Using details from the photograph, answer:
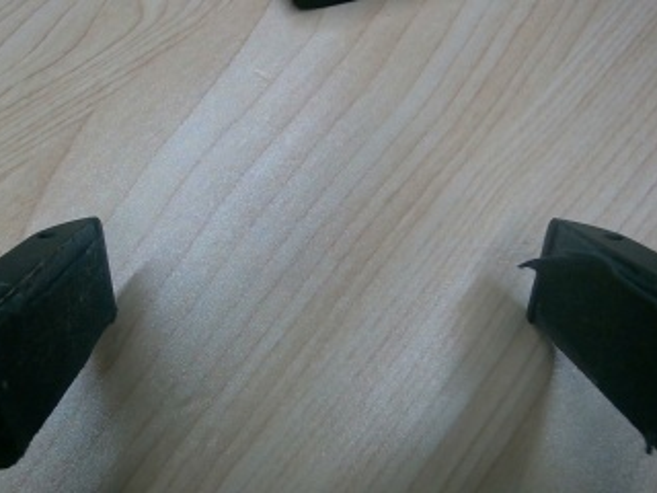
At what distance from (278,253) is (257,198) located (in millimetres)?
15

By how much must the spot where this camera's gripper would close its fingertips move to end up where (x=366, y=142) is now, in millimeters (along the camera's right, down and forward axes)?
(9, -29, 3)

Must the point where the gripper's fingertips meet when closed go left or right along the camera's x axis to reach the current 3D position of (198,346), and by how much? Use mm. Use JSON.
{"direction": "left", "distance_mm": 28}

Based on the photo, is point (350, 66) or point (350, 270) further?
point (350, 66)

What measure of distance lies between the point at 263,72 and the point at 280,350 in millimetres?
76

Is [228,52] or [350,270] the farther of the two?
[228,52]

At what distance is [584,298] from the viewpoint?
7.9 cm

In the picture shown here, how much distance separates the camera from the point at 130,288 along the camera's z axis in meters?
0.095

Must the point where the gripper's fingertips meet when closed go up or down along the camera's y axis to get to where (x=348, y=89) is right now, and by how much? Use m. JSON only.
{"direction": "up", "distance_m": 0.045}

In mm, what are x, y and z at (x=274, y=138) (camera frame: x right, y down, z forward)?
(-14, -28, 113)

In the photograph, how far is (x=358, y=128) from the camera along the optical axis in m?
0.117

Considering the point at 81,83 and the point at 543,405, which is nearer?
the point at 543,405

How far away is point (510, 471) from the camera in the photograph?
0.089 metres

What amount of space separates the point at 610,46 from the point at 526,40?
0.024 m

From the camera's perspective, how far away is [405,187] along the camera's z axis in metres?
0.111

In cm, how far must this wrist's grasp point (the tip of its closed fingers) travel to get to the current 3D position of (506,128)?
5.7

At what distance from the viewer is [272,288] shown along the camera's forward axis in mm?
98

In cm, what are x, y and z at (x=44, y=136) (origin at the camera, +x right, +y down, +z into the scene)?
(-7.3, -2.8, 10.8)

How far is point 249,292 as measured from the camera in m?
0.097

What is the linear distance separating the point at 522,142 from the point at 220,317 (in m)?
0.088

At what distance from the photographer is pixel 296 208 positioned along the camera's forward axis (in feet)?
0.348

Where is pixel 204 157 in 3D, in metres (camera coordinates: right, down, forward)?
(-0.031, -0.022, 0.110)

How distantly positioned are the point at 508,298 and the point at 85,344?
8.7 centimetres

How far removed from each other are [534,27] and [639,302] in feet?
0.330

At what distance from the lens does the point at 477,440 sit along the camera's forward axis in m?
0.090
